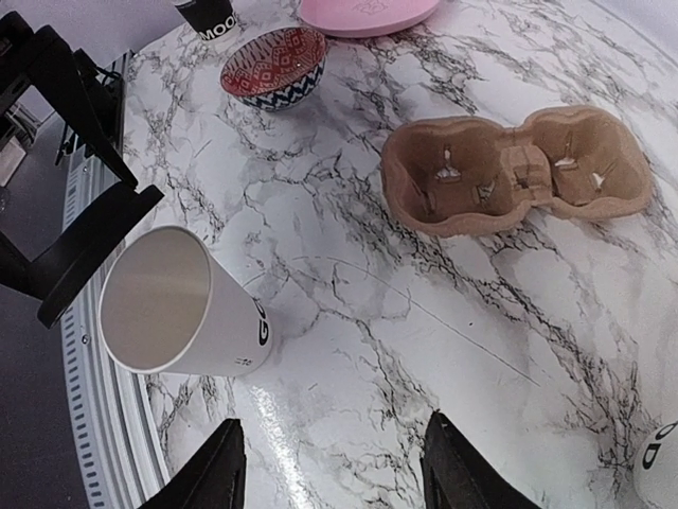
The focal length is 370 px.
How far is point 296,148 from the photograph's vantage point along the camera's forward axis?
35.0 cm

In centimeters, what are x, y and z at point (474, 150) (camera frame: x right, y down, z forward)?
(11.5, -8.1, 26.9)

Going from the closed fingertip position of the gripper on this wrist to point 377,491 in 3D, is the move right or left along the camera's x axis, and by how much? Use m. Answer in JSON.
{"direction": "right", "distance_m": 0.031}

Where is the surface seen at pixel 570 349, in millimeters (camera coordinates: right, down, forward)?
(168, 68, 212)

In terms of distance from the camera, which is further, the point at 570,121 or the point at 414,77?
the point at 414,77

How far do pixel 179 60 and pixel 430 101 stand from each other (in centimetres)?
42.6

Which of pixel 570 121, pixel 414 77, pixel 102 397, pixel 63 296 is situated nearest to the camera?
pixel 63 296

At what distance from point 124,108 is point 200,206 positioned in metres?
0.314

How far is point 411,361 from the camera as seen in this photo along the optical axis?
24.2cm

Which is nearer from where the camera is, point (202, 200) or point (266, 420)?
point (266, 420)

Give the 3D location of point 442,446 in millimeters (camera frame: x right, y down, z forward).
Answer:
(27, 47, 78)

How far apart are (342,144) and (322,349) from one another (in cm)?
18.8

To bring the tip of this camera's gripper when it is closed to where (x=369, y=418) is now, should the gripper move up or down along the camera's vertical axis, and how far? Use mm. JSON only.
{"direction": "down", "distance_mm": 62}

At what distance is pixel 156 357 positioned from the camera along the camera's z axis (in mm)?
200

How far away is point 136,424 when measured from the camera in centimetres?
27.7

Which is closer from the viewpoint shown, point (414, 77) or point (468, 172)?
point (468, 172)

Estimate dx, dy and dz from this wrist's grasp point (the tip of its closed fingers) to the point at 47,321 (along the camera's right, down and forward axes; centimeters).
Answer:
(-12.0, -2.3, 2.6)

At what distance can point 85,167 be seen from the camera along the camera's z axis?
464 millimetres

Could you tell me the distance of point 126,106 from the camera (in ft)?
1.645

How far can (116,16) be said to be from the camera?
0.546 metres

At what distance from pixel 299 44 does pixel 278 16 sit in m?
0.183

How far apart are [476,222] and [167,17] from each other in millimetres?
733

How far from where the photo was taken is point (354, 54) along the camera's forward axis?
0.392 metres

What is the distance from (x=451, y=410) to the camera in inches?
8.67

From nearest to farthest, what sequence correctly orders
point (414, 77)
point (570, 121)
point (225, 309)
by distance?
point (225, 309) < point (570, 121) < point (414, 77)

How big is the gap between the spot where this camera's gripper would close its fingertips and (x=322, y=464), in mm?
164

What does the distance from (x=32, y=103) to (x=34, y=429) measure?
69.4 centimetres
